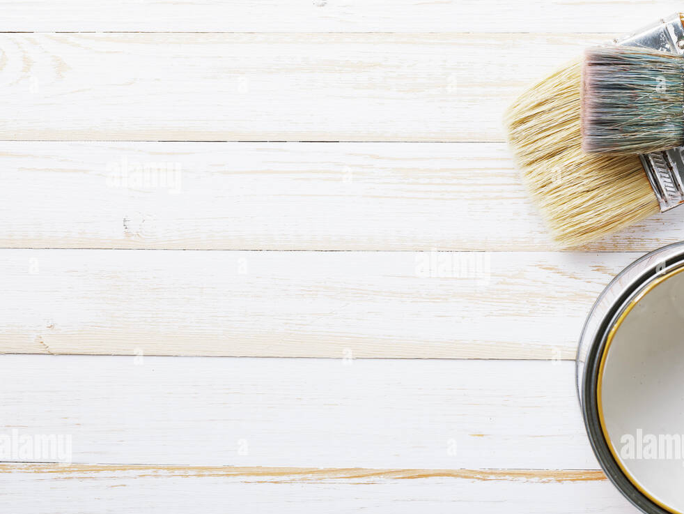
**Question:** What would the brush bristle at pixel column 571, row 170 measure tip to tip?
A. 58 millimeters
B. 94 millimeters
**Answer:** B. 94 millimeters

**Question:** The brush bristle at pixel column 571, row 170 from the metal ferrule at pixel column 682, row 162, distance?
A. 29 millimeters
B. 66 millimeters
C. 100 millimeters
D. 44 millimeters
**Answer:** B. 66 millimeters

